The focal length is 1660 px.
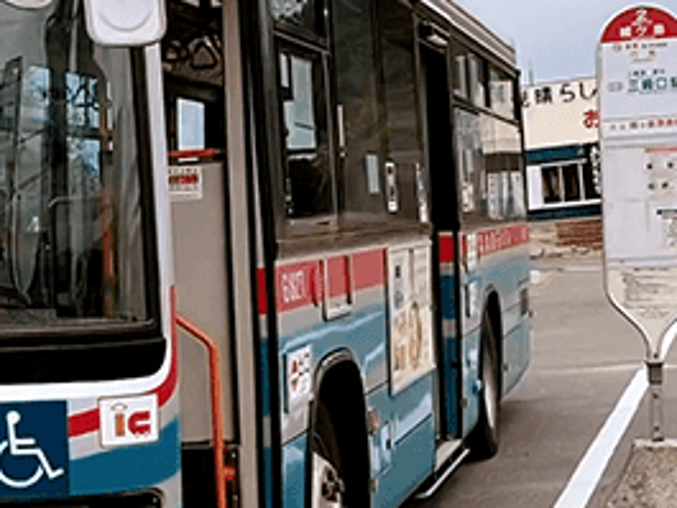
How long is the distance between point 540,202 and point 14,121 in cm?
4976

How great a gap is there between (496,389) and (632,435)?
1.26 metres

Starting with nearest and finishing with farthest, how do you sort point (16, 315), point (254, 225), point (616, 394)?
point (16, 315)
point (254, 225)
point (616, 394)

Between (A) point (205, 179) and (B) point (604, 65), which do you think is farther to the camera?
(B) point (604, 65)

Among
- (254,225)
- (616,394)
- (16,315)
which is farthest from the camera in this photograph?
(616,394)

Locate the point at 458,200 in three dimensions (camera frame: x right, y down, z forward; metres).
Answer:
(0.64, -0.29, 9.11)

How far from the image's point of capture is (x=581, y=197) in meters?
53.4

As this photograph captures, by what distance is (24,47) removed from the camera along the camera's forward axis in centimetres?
401

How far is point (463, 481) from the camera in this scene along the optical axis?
400 inches

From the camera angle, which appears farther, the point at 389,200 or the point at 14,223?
the point at 389,200

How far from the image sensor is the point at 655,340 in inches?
326

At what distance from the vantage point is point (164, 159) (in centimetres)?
419

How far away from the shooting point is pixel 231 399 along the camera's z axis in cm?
510

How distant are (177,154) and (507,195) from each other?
7025 mm

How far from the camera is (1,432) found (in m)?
3.99

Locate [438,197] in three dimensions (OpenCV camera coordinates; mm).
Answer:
(510, -293, 8696)

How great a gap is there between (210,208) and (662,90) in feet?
11.9

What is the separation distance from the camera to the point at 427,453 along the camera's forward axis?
8.15 metres

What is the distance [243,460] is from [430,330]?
10.5ft

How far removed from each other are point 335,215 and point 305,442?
0.94 meters

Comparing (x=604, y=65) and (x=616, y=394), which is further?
(x=616, y=394)

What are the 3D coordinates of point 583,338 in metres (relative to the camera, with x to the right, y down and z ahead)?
(2.84, 0.97, 19.90)

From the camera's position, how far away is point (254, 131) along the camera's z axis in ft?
16.7
